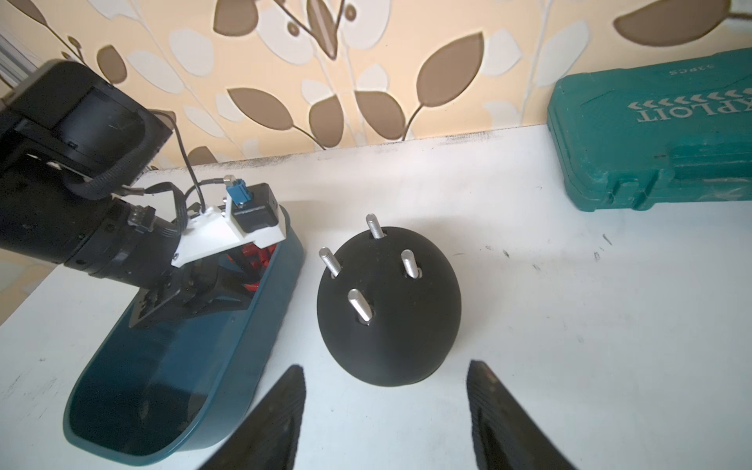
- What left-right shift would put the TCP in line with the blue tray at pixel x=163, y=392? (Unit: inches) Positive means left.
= +9.7
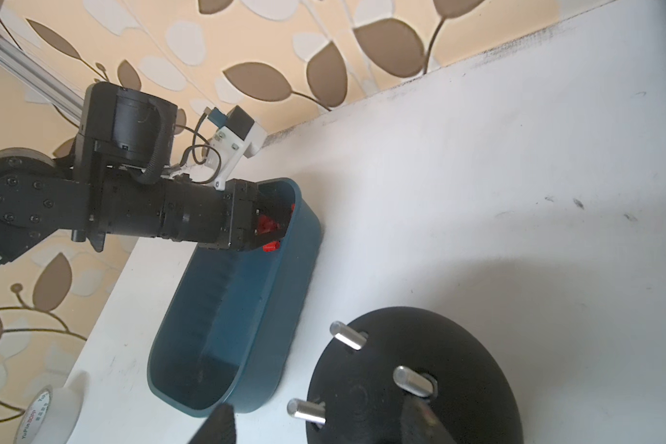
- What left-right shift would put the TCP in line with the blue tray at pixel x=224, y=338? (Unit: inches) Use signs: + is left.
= +4.6
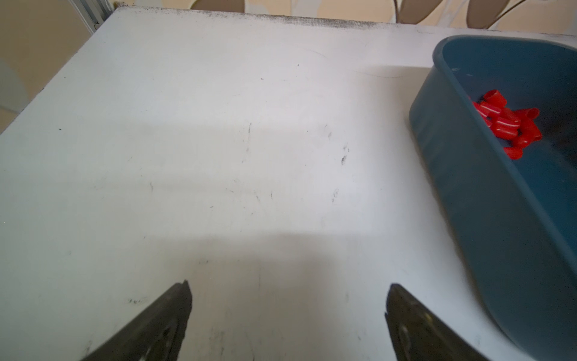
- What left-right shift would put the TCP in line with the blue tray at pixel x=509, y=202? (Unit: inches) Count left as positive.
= -4.9
